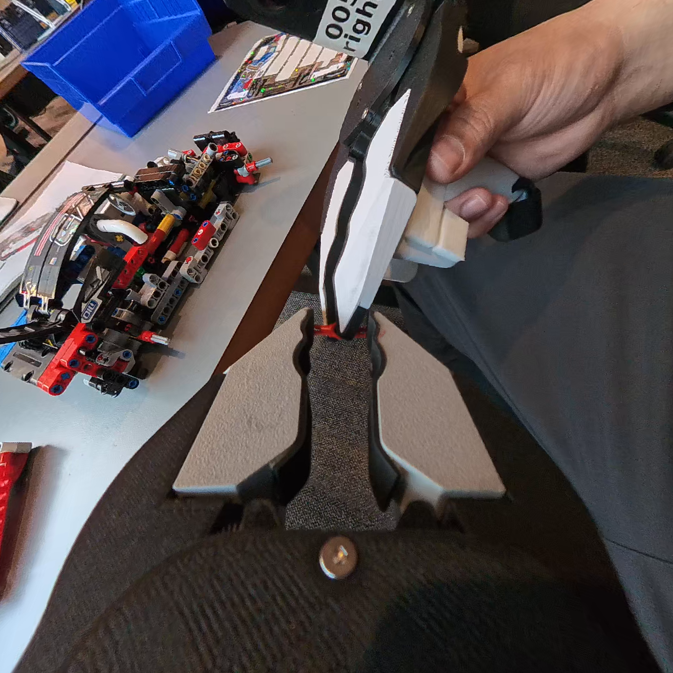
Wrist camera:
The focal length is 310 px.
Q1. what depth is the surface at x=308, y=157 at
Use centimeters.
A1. 27.0 cm.

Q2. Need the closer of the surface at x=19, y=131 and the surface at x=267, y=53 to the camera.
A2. The surface at x=267, y=53.

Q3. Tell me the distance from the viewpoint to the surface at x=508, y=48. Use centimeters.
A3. 14.8 cm.

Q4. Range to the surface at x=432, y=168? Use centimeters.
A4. 13.3 cm.

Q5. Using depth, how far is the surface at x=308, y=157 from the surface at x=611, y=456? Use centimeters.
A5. 30.9 cm.

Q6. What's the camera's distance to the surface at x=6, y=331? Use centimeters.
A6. 17.5 cm.

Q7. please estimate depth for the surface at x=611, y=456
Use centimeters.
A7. 18.0 cm.

